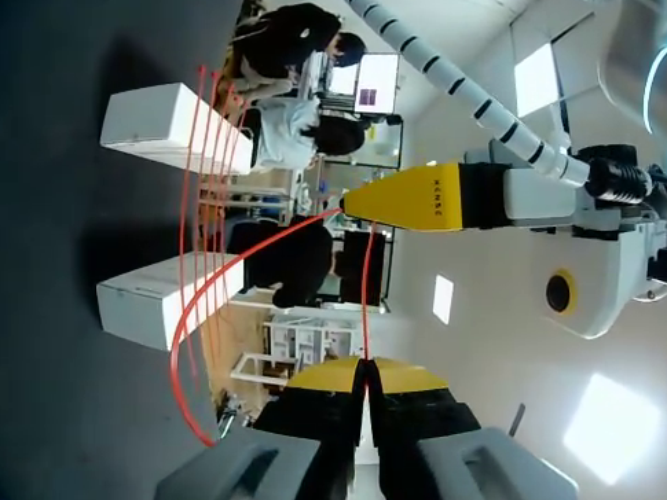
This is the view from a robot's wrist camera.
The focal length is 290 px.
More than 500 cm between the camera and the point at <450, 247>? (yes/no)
No.
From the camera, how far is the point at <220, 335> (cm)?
267.3 cm.
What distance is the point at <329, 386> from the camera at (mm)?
80 mm.
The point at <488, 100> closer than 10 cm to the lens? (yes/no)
Yes.
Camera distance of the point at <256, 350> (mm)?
4119 mm.
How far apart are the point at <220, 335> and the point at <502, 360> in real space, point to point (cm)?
270.8 cm.
